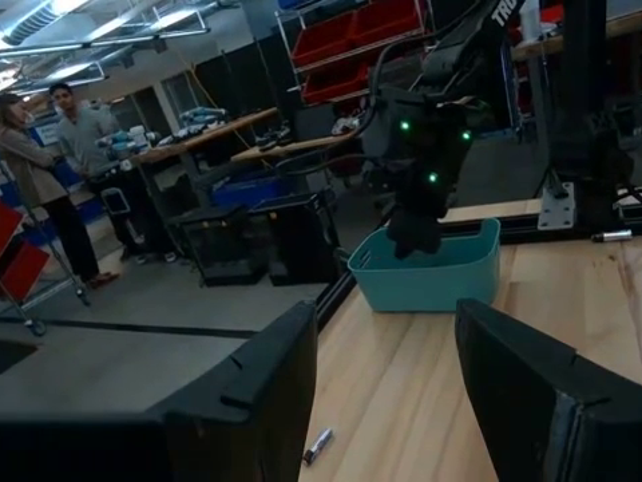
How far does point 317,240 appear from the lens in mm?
2602

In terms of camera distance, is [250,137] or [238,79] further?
[238,79]

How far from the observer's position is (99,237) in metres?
4.69

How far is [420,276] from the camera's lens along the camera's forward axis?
1.803 ft

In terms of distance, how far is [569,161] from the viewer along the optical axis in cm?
59.9

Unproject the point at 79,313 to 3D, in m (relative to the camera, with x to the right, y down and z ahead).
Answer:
(-1.907, 0.578, 3.490)

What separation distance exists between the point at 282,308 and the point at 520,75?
2591 mm

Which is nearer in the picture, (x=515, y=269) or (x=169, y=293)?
(x=515, y=269)

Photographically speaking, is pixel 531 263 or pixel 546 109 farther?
pixel 546 109

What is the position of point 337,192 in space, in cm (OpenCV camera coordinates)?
(16.2, -46.1, 410.6)

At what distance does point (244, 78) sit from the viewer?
428.0cm

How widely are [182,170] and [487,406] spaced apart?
3.81 meters

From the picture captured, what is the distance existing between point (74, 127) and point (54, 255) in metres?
1.06

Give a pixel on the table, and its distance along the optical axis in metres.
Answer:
(553, 351), 0.073 metres

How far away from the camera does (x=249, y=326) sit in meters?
2.45

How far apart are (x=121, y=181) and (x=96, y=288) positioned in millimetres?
982

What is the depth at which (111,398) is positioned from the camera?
86.76 inches

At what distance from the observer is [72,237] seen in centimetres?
366.3
